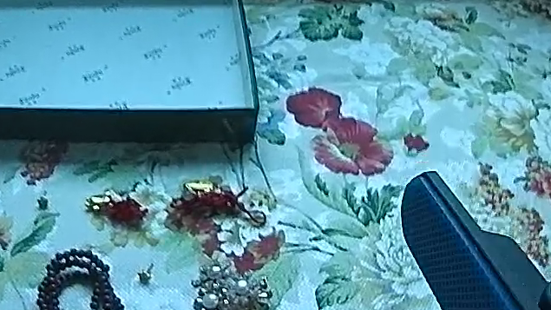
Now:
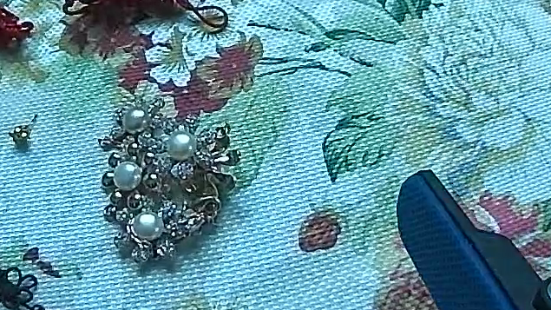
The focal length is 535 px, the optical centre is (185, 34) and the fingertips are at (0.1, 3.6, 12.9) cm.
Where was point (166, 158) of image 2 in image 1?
[233, 292]
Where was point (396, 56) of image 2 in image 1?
[361, 246]
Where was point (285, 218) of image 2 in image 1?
out of view
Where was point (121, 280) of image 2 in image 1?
out of view
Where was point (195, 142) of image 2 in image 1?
[249, 285]
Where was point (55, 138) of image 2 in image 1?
[165, 278]
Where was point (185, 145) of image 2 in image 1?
[243, 286]
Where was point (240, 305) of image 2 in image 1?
out of view
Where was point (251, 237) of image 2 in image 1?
out of view
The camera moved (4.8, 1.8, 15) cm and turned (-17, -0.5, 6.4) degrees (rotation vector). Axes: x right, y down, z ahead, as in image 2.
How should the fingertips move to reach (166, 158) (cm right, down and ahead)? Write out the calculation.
Same point in image 1: (233, 292)
Lens distortion: too large to triangulate
Depth by eye ≈ 16.4 cm
Right of the camera = (x - centre x) * depth / focal length = (166 - 185) * 16.4 / 535 = -0.6 cm
Down from the camera = (y - centre y) * depth / focal length = (158 - 34) * 16.4 / 535 = 3.8 cm
From the fingertips = (right, down, depth) - fingertips = (-0.6, 3.8, 16.4) - (0.1, 3.6, 12.9) = (-0.7, 0.2, 3.5) cm
Would the fingertips close on that exact spot? no
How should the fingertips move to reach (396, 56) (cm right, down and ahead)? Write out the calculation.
Same point in image 1: (361, 246)
Lens distortion: too large to triangulate
Depth by eye ≈ 18.9 cm
Right of the camera ≈ 7.9 cm
Down from the camera ≈ 0.8 cm
From the fingertips = (right, down, depth) - fingertips = (7.9, 0.8, 18.9) - (0.1, 3.6, 12.9) = (7.8, -2.8, 6.0) cm
Would the fingertips close on that exact spot? no
